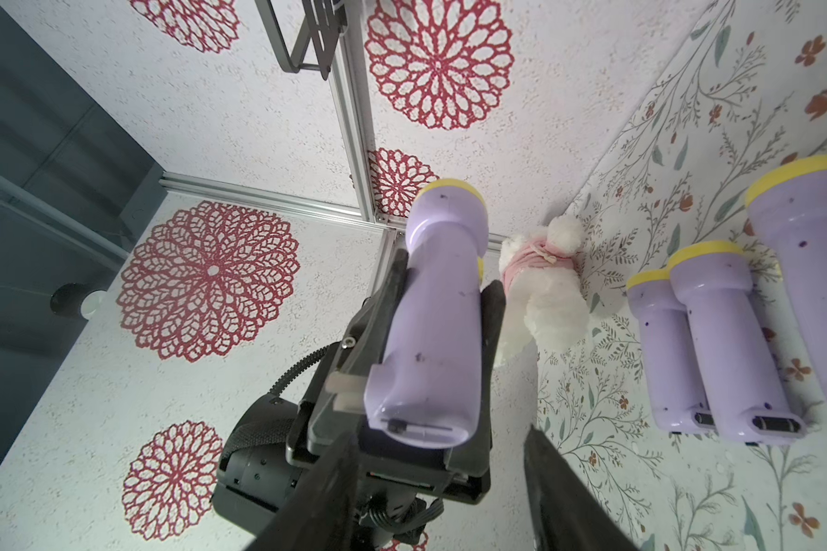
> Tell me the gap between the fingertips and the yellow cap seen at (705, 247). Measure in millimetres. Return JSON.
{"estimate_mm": 239}
